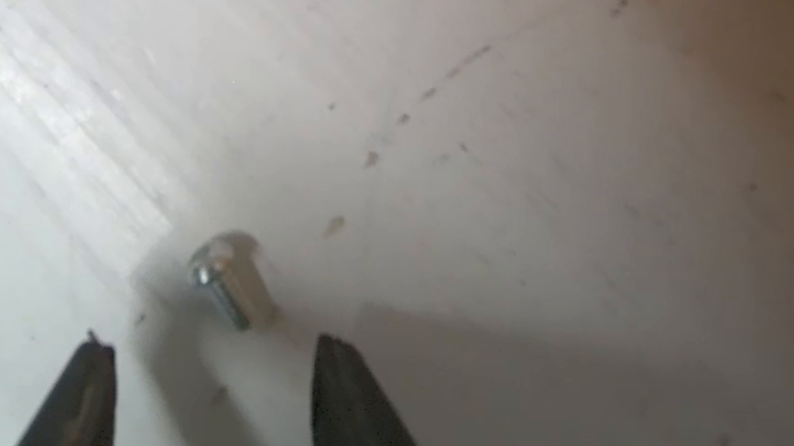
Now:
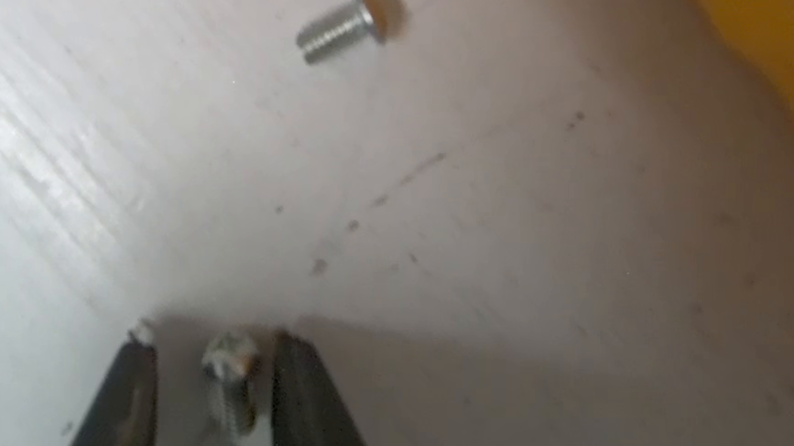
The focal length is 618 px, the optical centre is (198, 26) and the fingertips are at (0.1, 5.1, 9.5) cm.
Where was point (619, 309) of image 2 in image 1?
[671, 189]
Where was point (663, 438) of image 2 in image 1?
[722, 316]
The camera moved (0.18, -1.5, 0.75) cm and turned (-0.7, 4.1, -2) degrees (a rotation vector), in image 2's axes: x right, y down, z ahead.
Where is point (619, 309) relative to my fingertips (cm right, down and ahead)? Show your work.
In image 1: (671, 189)
Lens distortion: small
Without the rotation = (671, 189) rotated by (0.7, -4.1, 2) degrees = (598, 188)
Parallax in y = 188 - 309 = -121 px
Pixels from centre = 188 - 26 = 162 px
Depth = (focal length * move down - pixels from centre * move ahead) / parallax = (618 * (-1.5) - 162 * 0.75) / (-121) = (-927 - 121.5) / (-121) = -1048.5 / (-121) = 8.7 cm
Right of the camera: about 5.9 cm
Down from the camera: about 3.7 cm
From the fingertips = (right, down, depth) - fingertips = (5.9, 3.7, 8.7) - (0.1, 5.1, 9.5) = (5.8, -1.4, -0.8) cm
Between the fingers? no
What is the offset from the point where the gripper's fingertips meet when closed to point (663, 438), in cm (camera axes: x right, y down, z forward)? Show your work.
In image 1: (722, 316)
Lens distortion: small
Without the rotation = (722, 316) rotated by (0.7, -4.1, 2) degrees = (638, 308)
Parallax in y = 308 - 438 = -130 px
Pixels from centre = 308 - 26 = 282 px
Depth = (focal length * move down - pixels from centre * move ahead) / parallax = (618 * (-1.5) - 282 * 0.75) / (-130) = (-927 - 211.5) / (-130) = -1138.5 / (-130) = 8.8 cm
Right of the camera: about 6.6 cm
Down from the camera: about 5.5 cm
From the fingertips = (right, down, depth) - fingertips = (6.6, 5.5, 8.8) - (0.1, 5.1, 9.5) = (6.5, 0.4, -0.7) cm
Between the fingers? no
